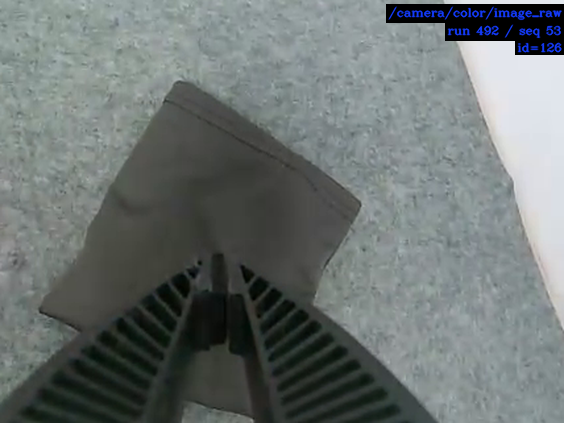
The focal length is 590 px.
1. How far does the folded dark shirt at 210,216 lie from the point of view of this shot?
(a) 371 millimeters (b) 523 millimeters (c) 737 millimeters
a
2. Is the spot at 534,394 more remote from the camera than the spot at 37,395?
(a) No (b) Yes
b
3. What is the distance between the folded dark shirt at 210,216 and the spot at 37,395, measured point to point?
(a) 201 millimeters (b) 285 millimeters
b
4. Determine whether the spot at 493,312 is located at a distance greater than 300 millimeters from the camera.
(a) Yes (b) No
a
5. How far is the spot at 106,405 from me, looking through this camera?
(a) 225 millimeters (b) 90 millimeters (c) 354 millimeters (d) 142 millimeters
b
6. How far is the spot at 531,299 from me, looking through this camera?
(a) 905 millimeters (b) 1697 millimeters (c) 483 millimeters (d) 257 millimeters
c
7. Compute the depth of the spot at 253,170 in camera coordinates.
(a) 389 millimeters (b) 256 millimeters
a
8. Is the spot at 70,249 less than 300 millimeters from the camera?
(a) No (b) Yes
a
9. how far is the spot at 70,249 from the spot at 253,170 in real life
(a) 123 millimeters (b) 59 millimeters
a
